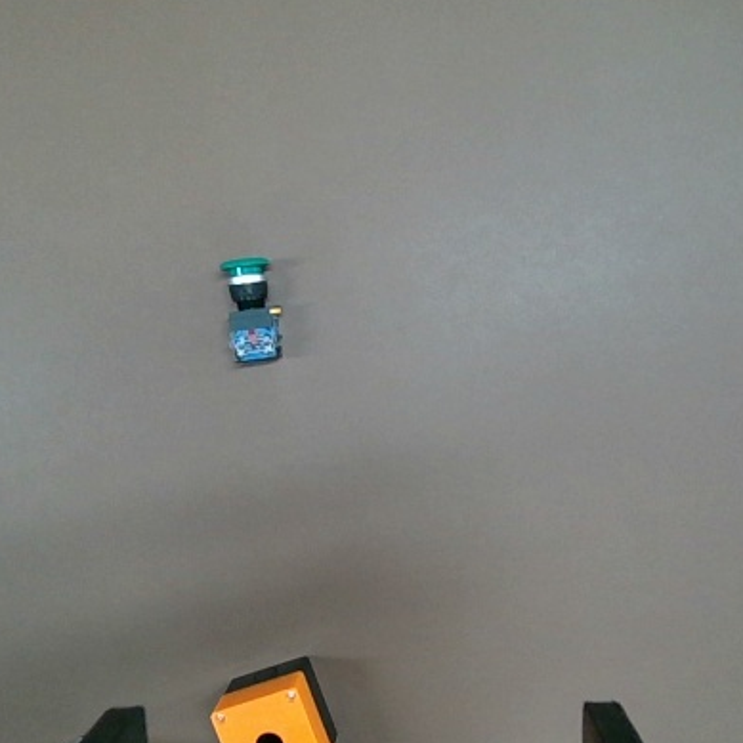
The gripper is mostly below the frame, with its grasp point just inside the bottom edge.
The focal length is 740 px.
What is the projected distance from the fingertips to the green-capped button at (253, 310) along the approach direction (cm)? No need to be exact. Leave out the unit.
42
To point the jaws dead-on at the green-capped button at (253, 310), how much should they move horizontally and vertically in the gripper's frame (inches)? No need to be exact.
left 4, up 5
